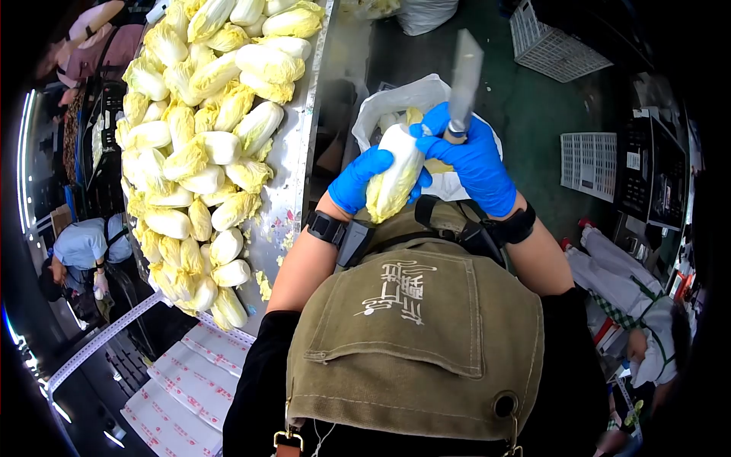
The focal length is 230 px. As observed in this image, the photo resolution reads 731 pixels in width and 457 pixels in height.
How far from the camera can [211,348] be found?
1031 millimetres

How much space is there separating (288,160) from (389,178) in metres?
0.342

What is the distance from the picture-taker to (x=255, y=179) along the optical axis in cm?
48.5

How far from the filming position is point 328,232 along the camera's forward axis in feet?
1.067

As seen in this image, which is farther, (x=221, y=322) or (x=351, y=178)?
(x=221, y=322)

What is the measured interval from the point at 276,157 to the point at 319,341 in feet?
1.526

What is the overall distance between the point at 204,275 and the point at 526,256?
2.598 feet

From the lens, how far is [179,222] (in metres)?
0.487

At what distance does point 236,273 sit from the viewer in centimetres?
59.7

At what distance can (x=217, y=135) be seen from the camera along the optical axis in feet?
1.426

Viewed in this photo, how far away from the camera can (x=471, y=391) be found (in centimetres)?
11.9

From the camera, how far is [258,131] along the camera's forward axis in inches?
18.04

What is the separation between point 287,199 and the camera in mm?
550

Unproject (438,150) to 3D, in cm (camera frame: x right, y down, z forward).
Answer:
(8.7, -8.3, 22.2)

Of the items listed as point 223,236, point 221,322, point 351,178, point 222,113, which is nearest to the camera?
point 351,178

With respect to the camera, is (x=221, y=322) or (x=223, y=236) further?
(x=221, y=322)

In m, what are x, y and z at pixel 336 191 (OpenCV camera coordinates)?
(-0.024, -0.052, 0.316)

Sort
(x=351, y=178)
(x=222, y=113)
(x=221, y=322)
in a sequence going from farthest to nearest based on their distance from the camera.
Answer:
(x=221, y=322)
(x=222, y=113)
(x=351, y=178)

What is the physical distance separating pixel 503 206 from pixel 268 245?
554 millimetres

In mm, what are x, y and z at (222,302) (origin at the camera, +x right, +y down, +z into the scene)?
(-419, 231, 637)

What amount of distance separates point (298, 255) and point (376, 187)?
0.491ft

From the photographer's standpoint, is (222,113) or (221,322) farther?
(221,322)

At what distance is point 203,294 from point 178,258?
135mm
